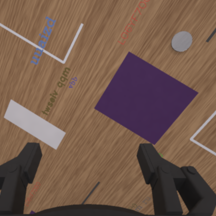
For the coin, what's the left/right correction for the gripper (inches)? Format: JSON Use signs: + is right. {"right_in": 3.9}
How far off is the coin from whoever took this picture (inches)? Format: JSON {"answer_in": 5.9}
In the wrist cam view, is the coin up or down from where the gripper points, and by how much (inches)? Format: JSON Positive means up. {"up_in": 2.5}
